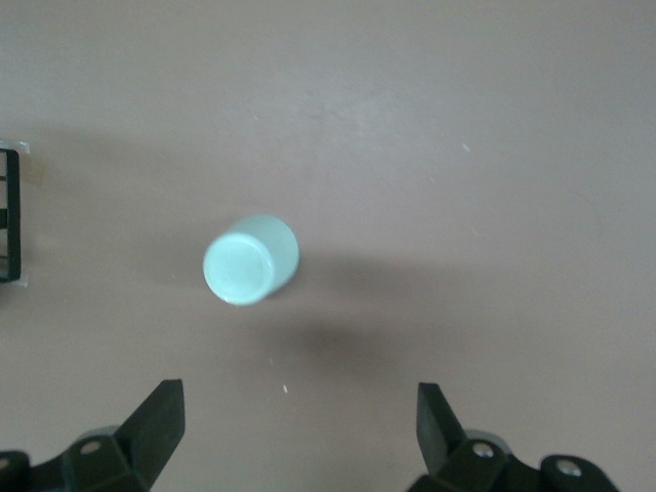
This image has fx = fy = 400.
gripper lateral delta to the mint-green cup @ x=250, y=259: 1.9 inches left.
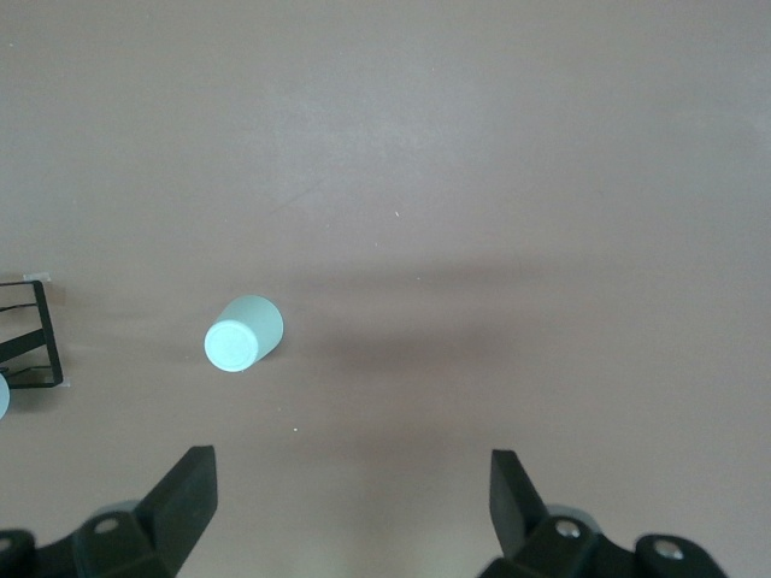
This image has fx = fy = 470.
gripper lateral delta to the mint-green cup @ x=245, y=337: 5.3 inches left.
